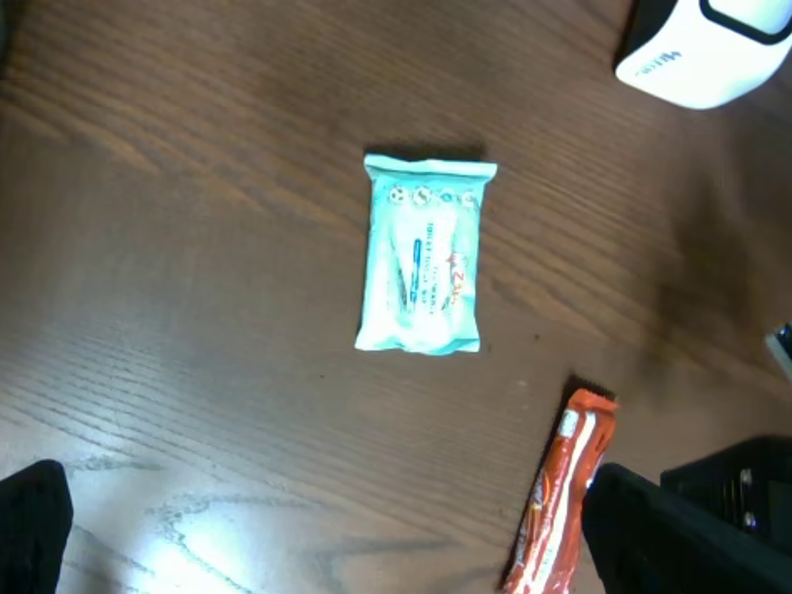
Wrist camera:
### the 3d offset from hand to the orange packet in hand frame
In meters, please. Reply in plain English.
Using the gripper's own axes, the move from the fingertips to the orange packet is 0.171 meters to the right, 0.272 meters down and 0.217 meters forward.

